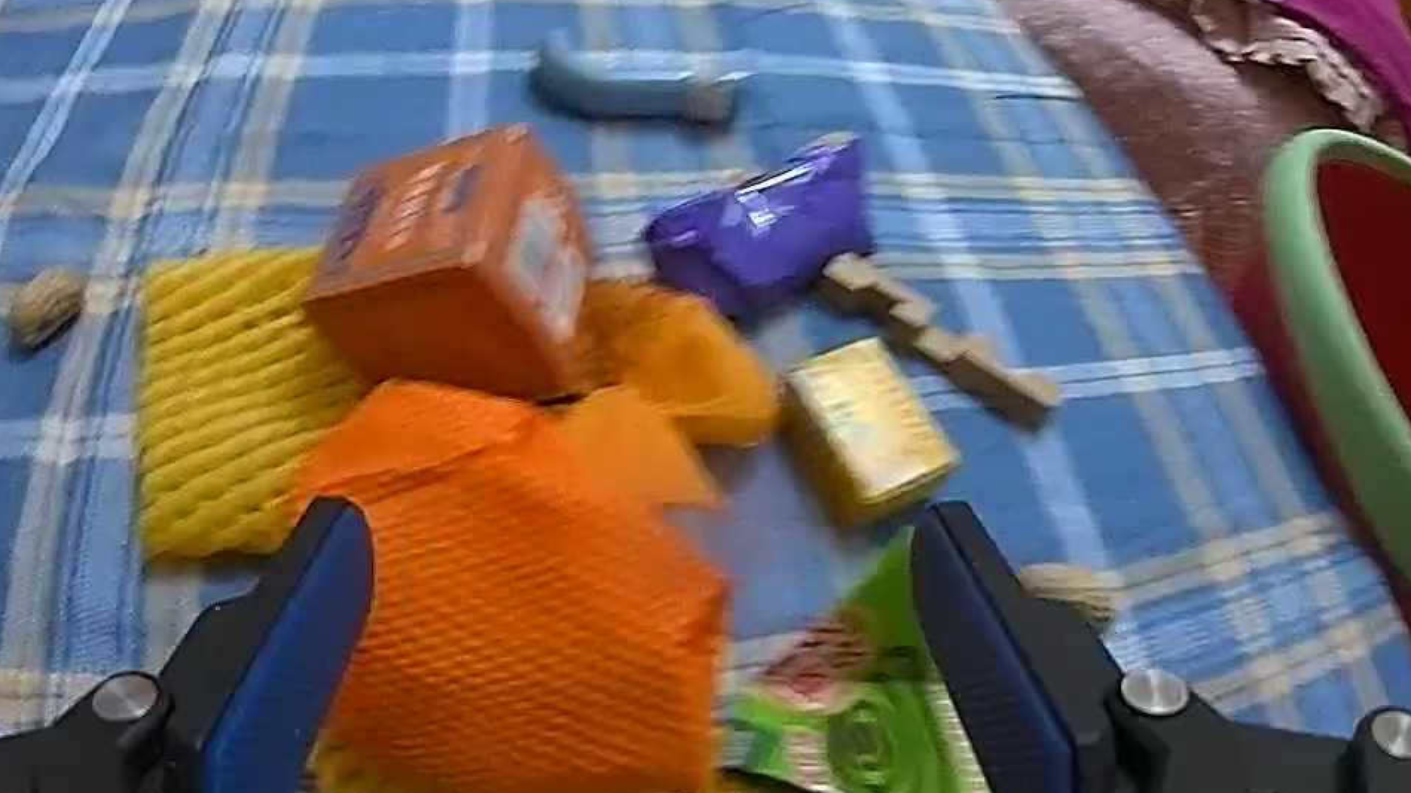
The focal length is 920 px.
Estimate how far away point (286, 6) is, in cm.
32.4
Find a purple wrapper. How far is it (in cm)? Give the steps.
Position in the image: (767, 225)
Edges: (743, 180), (794, 301)
Apparent size = √((794 - 743)² + (301 - 180)²) = 131 px
True size ≈ 3.6 cm
Distance from the camera = focal length × true size / apparent size = 920 × 3.6 / 131 = 25.3 cm
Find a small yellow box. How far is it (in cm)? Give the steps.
Position in the image: (872, 426)
Edges: (803, 471), (918, 395)
Apparent size = √((918 - 803)² + (471 - 395)²) = 138 px
True size ≈ 3.4 cm
Distance from the camera = focal length × true size / apparent size = 920 × 3.4 / 138 = 22.7 cm
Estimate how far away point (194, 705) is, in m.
0.071
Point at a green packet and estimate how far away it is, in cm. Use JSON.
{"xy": [855, 719], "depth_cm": 16.7}
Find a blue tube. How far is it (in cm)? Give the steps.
Position in the image: (635, 85)
Edges: (529, 75), (740, 93)
Apparent size = √((740 - 529)² + (93 - 75)²) = 212 px
True size ≈ 7.0 cm
Distance from the camera = focal length × true size / apparent size = 920 × 7.0 / 212 = 30.4 cm
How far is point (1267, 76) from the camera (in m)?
0.588
